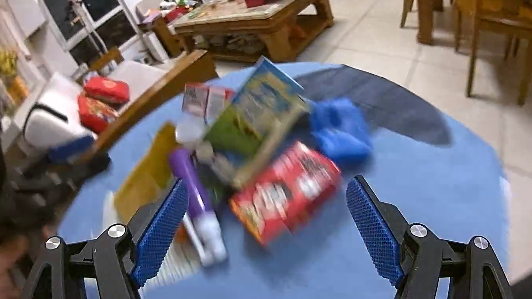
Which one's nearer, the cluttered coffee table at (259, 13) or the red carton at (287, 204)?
The red carton.

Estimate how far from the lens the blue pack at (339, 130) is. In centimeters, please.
About 24.2 centimeters.

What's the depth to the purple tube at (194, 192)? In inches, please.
About 8.6 inches.

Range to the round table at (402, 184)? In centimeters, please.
About 19.0 centimeters.

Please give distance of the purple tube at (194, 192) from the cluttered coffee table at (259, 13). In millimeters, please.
About 1525 millimeters.

